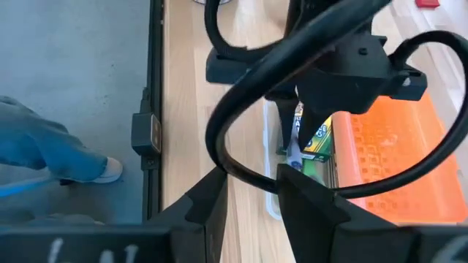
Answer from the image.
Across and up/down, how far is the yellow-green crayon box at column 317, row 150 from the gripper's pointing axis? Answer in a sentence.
In the gripper's own frame, pointing the fingers straight at the yellow-green crayon box at column 317, row 150 calls for a shift of 105 millimeters to the right and 82 millimeters down.
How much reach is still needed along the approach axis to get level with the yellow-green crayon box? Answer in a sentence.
Measured along the approach axis, the fingertips are short of the yellow-green crayon box by 202 millimeters.
